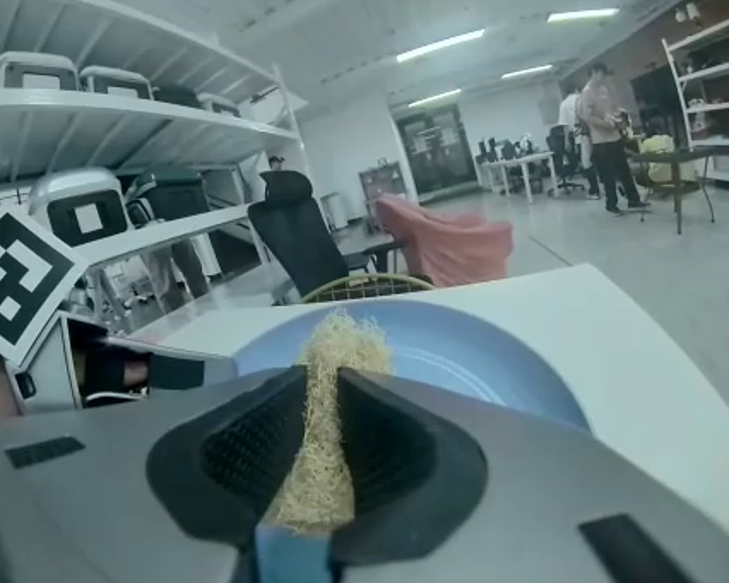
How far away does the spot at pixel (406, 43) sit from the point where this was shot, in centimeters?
approximately 272.9 centimeters
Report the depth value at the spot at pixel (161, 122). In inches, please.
approximately 25.8 inches
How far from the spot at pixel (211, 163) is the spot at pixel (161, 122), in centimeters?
approximately 84.4 centimeters
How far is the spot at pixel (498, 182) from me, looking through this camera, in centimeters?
approximately 484.0 centimeters
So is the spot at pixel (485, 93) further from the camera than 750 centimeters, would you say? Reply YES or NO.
NO
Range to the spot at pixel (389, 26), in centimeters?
approximately 223.2 centimeters
